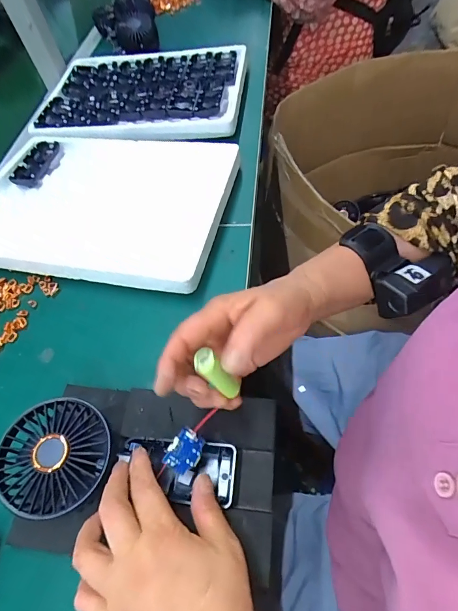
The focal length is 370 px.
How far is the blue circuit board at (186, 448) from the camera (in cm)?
28.6
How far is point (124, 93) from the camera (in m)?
0.61
